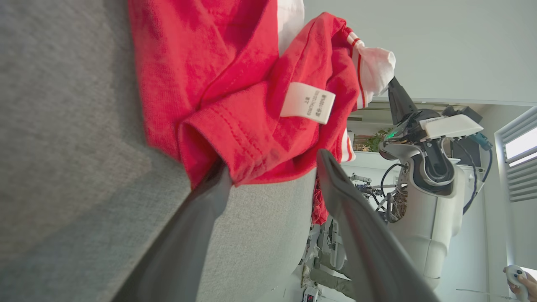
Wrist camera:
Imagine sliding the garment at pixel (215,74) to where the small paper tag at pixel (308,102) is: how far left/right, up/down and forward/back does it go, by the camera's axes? Right by 1.8 in / down by 0.2 in / forward by 1.2 in.
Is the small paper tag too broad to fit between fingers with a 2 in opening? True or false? False.
